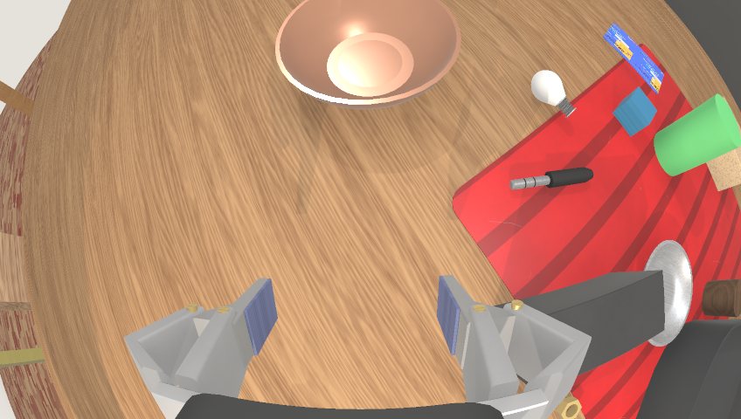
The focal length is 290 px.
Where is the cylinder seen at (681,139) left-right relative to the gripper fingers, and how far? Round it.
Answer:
Right by 11 inches.
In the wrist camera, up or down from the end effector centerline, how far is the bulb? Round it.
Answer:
Up by 5 inches.
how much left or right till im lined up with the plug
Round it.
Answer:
Right by 5 inches.
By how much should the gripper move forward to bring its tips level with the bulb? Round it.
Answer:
2 inches.
